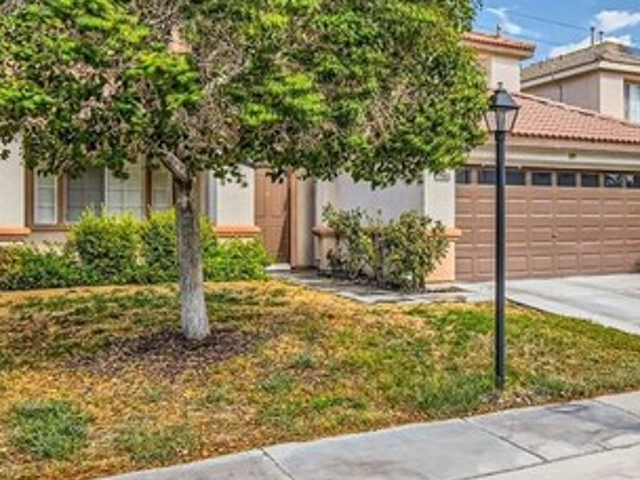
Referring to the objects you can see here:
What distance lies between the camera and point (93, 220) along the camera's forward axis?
14.0 meters

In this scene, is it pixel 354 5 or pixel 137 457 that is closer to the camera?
pixel 137 457

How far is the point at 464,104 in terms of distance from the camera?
8.01 m

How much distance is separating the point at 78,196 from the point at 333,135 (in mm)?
9305

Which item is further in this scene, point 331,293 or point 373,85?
point 331,293

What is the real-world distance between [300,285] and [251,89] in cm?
751

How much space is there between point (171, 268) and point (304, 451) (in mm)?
8481

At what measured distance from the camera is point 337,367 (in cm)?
801

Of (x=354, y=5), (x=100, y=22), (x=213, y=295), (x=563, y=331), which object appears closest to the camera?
(x=100, y=22)

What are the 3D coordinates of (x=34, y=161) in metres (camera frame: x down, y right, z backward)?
(-0.86, -2.94, -8.42)

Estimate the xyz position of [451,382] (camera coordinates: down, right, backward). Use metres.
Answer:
(1.41, 1.32, -7.36)

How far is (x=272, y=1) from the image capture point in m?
5.93

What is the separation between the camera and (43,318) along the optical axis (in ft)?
35.2

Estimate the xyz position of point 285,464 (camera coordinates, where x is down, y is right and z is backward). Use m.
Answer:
(1.60, -0.22, -5.57)

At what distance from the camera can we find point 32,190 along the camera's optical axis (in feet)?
49.3

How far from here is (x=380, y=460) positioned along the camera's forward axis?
559 centimetres

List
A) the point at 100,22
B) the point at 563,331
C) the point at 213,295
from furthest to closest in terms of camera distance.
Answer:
the point at 213,295 → the point at 563,331 → the point at 100,22

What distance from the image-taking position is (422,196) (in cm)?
1343

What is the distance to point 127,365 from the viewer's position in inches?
323

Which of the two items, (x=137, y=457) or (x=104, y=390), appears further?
(x=104, y=390)

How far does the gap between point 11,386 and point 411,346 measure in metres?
4.07

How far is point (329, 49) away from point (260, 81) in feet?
2.61

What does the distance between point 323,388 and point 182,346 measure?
203 cm
